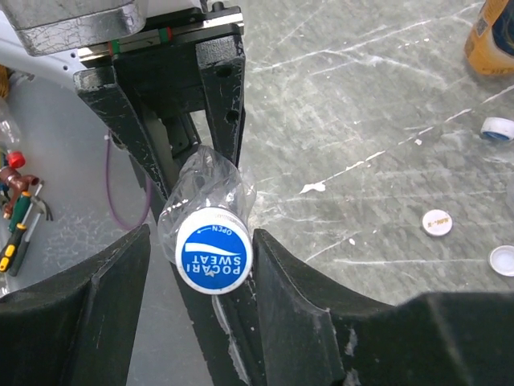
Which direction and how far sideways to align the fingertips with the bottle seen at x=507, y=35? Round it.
Right: 27 centimeters
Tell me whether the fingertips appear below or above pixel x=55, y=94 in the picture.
Below
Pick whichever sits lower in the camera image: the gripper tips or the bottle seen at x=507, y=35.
The gripper tips
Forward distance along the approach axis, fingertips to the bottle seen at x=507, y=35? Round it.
Approximately 23 centimeters
